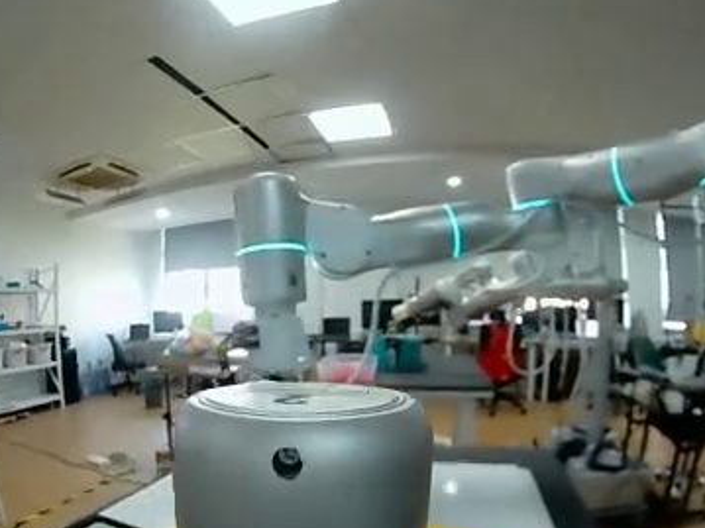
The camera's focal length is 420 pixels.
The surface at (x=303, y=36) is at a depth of 2.23 m.
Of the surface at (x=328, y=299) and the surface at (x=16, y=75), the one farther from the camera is the surface at (x=328, y=299).
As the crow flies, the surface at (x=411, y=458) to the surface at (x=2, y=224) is 5.44 m.
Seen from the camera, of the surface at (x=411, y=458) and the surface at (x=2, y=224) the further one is the surface at (x=2, y=224).
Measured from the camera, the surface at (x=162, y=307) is 5.25 m away.
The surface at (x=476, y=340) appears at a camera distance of 4.52 m.
